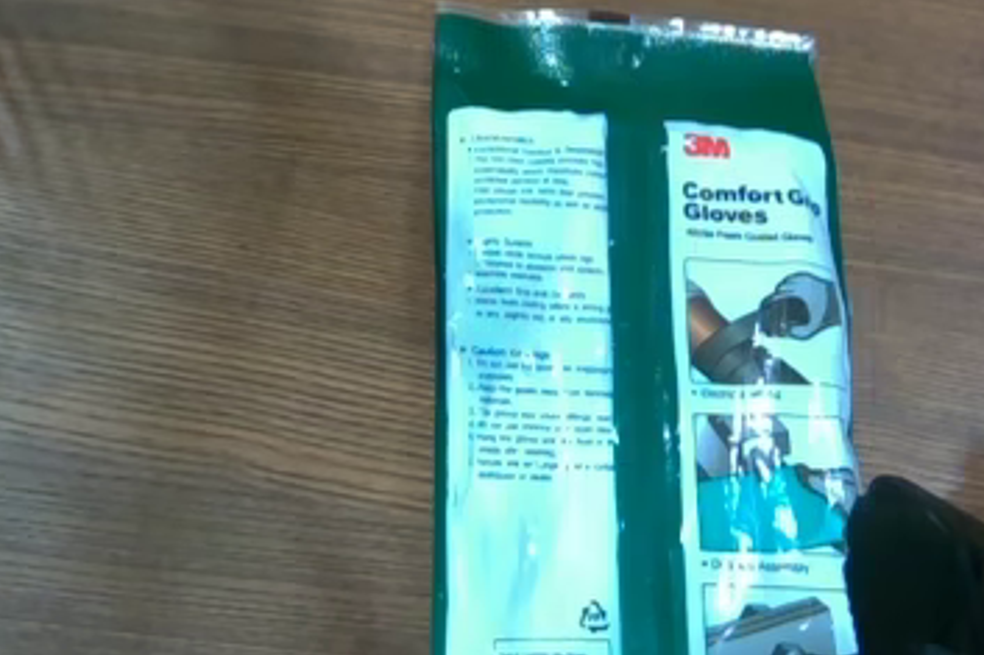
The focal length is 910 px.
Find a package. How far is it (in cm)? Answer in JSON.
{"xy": [648, 458], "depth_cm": 26.0}
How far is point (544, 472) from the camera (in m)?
0.26
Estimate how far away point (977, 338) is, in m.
0.30
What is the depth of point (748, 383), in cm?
26.7
